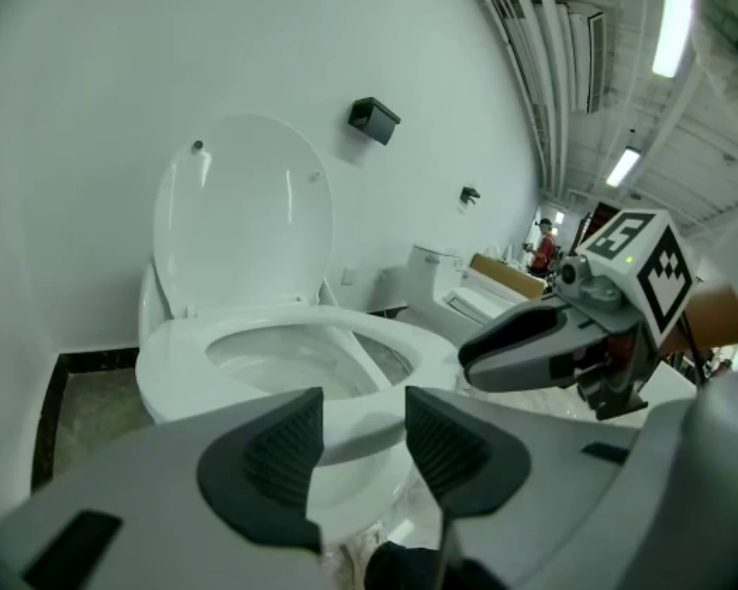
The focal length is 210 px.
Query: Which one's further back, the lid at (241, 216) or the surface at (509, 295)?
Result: the surface at (509, 295)
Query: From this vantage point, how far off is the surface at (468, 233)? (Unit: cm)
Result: 185.4 cm
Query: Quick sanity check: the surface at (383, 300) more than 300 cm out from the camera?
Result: nope
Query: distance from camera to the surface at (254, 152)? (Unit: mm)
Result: 340 mm
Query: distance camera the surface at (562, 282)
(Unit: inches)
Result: 6.5 in
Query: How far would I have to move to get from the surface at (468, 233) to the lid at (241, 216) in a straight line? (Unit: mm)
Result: 1952 mm
